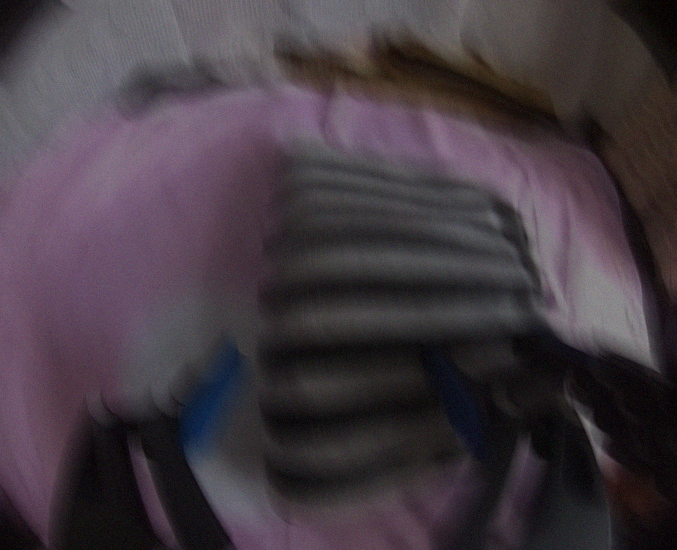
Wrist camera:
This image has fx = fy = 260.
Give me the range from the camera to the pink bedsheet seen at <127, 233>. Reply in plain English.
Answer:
Looking through the camera, the pink bedsheet seen at <127, 233> is about 19.2 cm away.
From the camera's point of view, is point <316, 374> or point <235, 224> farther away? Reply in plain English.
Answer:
Of point <235, 224> and point <316, 374>, the one with the larger depth is point <235, 224>.
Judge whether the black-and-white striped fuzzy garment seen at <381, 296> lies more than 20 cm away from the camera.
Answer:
no
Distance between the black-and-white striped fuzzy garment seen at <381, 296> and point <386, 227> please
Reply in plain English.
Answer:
The distance from the black-and-white striped fuzzy garment seen at <381, 296> to point <386, 227> is 4.1 cm.
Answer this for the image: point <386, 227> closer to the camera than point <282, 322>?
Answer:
no
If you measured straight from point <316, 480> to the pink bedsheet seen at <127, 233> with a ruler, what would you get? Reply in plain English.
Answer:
The direct distance between point <316, 480> and the pink bedsheet seen at <127, 233> works out to 25.8 cm.
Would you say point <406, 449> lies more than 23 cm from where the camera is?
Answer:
no
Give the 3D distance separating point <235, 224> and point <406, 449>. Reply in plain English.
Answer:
The 3D distance between point <235, 224> and point <406, 449> comes to 20.0 cm.
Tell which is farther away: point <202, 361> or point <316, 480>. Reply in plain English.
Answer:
Seen from the camera, of point <202, 361> and point <316, 480> the further one is point <202, 361>.
